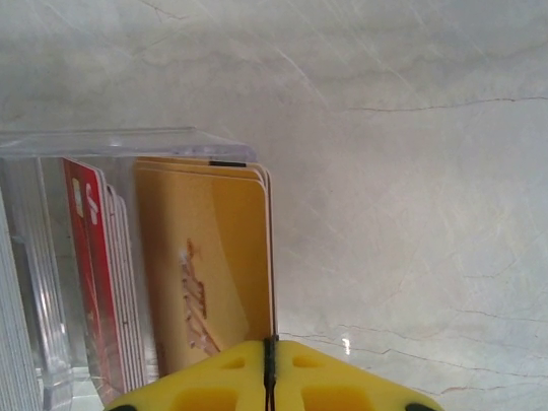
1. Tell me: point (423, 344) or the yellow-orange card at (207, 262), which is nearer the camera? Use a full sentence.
Of point (423, 344) and the yellow-orange card at (207, 262), the lower depth value goes to the yellow-orange card at (207, 262).
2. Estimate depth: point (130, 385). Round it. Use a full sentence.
The camera is separated from point (130, 385) by 12 cm.
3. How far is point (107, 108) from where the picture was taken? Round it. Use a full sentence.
The camera sees point (107, 108) at a depth of 15 cm.
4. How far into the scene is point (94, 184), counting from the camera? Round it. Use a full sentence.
The z-distance from the camera to point (94, 184) is 10 cm.
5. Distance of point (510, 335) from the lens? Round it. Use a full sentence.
Point (510, 335) has a depth from the camera of 18 cm.
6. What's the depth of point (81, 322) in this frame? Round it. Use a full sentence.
From the lens, point (81, 322) is about 16 cm away.
